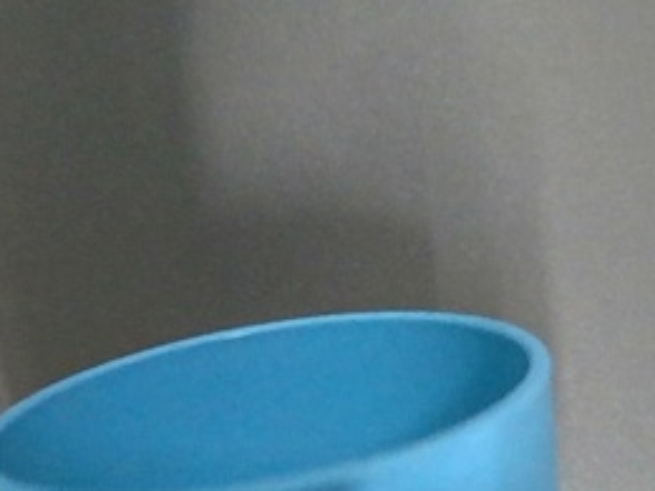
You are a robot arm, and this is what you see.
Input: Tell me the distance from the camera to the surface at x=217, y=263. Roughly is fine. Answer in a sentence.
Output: The photo places the surface at x=217, y=263 at a depth of 17 cm.
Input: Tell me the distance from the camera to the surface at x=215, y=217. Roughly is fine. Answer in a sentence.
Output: From the lens, the surface at x=215, y=217 is about 17 cm away.
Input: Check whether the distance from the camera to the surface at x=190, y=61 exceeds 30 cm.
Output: No
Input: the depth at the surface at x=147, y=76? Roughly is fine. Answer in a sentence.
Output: Measured from the camera, the surface at x=147, y=76 is 17 cm away.
